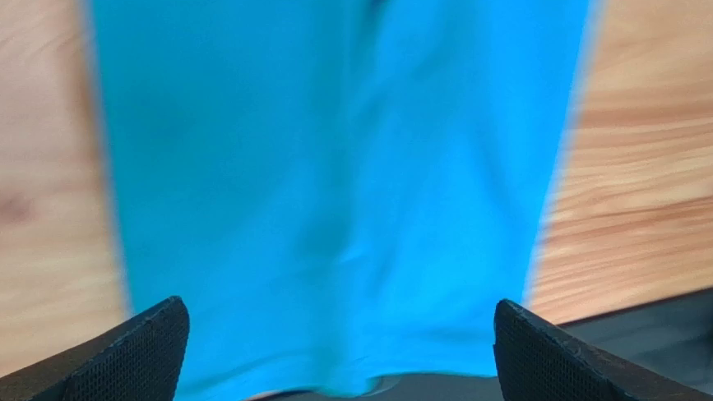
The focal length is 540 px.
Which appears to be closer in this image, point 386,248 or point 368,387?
point 386,248

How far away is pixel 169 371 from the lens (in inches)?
5.06

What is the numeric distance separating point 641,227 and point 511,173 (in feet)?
0.350

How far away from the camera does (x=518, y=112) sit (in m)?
0.263

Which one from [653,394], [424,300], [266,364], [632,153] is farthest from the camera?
[632,153]

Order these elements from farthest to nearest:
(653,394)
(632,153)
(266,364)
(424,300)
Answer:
1. (632,153)
2. (424,300)
3. (266,364)
4. (653,394)

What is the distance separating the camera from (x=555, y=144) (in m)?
0.277

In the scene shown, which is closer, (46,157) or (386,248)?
(46,157)

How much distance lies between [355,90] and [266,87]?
3.8cm

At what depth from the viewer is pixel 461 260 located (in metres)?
0.279

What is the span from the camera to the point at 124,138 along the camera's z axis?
20.3 cm

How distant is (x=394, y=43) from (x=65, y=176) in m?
0.141

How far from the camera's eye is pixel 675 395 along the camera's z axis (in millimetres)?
82

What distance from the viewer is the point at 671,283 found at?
349 millimetres

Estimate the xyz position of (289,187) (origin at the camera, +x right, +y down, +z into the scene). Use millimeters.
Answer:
(-29, -5, 232)

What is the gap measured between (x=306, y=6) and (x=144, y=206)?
0.102 meters

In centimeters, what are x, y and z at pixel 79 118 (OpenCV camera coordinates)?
(-10.2, -3.0, 19.5)

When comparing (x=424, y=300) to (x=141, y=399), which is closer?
(x=141, y=399)

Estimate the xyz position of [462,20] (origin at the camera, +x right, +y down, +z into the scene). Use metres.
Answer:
(0.045, -0.077, 0.237)

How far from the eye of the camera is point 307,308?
0.254 meters

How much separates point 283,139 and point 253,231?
42mm

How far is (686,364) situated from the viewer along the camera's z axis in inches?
14.99

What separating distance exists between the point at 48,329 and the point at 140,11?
0.133m
